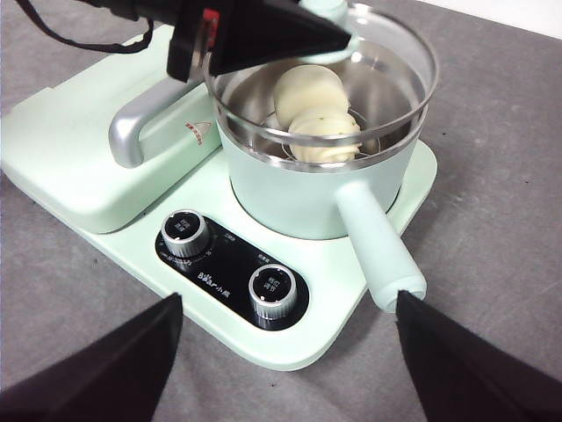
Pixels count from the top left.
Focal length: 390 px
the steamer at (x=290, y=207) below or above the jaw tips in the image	above
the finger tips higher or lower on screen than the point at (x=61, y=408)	higher
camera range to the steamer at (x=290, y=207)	28 cm
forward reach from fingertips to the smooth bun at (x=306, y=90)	23 cm
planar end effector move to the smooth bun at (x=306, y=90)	right: 1 cm, up: 5 cm
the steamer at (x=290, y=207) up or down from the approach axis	down
